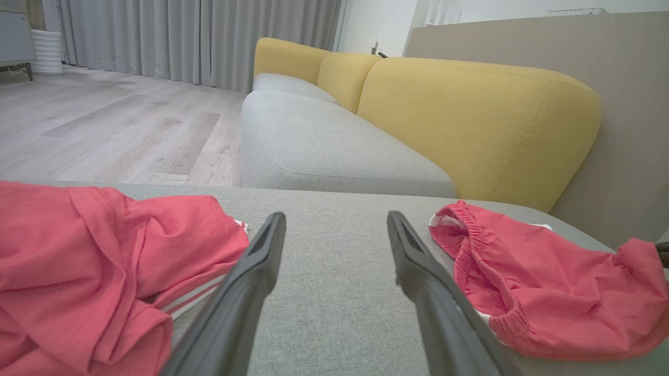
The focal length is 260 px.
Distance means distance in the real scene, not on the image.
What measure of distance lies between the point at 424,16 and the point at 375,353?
197.1cm

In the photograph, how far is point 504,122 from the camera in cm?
67.3

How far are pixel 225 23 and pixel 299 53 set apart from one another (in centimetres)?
113.5

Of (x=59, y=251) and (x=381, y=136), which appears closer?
(x=59, y=251)

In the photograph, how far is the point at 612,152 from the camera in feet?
2.22

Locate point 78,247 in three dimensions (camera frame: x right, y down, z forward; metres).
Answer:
(-0.145, 0.027, 0.137)

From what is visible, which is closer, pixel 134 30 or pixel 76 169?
pixel 76 169

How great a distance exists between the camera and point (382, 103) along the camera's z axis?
1308mm

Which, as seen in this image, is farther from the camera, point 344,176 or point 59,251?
point 344,176

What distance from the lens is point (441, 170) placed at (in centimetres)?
78.0

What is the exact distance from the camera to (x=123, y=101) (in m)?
1.83

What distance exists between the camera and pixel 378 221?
338 mm

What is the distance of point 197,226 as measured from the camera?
18.9 centimetres

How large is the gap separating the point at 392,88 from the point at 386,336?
123.6 centimetres

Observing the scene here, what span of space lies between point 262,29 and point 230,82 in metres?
0.73

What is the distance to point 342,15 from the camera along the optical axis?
116.93 inches

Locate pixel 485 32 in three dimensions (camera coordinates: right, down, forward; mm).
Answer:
(670, -748, 1110)
